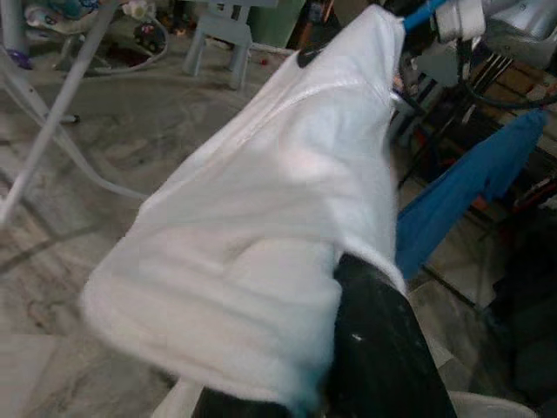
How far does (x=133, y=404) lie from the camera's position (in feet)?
2.46

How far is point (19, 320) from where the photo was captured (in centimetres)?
77.6

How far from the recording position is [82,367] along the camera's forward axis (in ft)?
2.49

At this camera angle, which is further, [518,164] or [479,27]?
[518,164]

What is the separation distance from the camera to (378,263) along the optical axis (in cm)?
7.2

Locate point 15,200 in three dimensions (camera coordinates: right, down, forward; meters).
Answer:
(-0.595, -0.018, 0.778)

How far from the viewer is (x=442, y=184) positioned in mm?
949

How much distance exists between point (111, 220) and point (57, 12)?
38.62 inches

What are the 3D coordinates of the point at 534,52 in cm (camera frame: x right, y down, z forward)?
(25.3, -15.7, 35.3)

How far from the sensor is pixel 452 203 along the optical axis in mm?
939

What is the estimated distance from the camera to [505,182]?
89.1 centimetres

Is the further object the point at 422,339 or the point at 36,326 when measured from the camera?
the point at 36,326

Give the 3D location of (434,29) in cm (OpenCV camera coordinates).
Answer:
(14.4, -17.1, 33.3)

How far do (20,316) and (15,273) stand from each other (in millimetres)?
114

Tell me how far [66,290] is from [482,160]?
1.08 m

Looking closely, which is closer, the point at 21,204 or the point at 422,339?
the point at 422,339

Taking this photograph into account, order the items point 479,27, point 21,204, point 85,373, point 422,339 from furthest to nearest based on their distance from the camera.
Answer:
1. point 21,204
2. point 85,373
3. point 479,27
4. point 422,339

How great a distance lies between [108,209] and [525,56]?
1043 millimetres

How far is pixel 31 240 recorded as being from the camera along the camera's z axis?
89.7cm

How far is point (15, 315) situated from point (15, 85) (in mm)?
495

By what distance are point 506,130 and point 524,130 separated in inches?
1.48

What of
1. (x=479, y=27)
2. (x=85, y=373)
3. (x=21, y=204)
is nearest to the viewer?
(x=479, y=27)

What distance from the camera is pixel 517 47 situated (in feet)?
1.18
